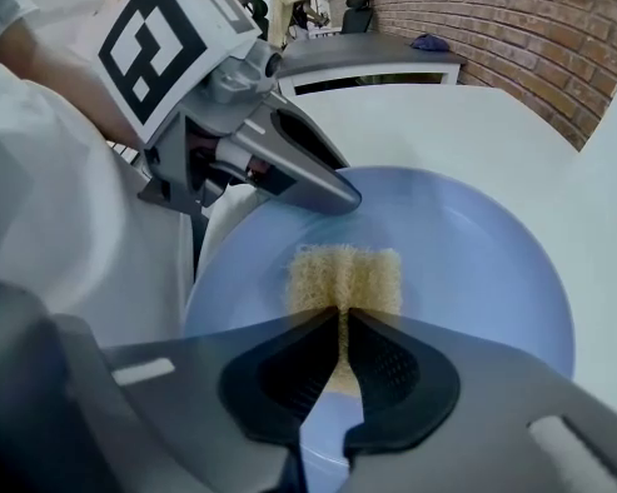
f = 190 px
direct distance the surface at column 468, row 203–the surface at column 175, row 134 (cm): 19.6
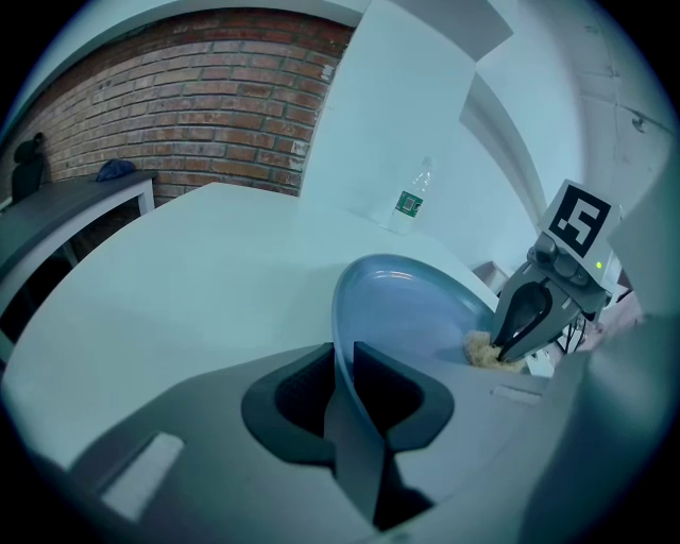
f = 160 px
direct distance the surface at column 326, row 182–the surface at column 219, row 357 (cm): 46.5
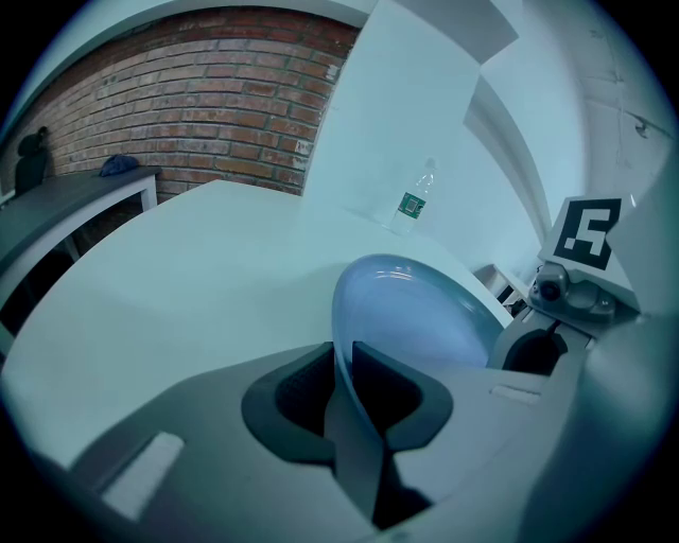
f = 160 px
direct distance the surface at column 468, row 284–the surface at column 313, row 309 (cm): 40.4
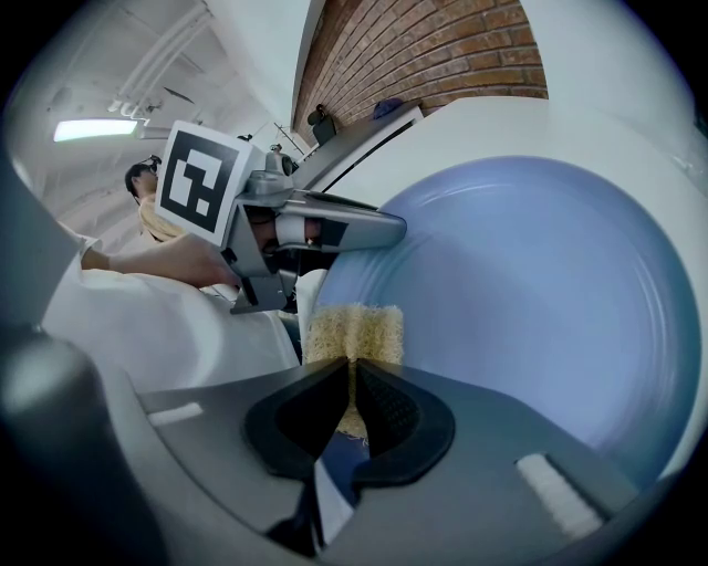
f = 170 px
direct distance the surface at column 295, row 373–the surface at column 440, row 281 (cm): 11.7
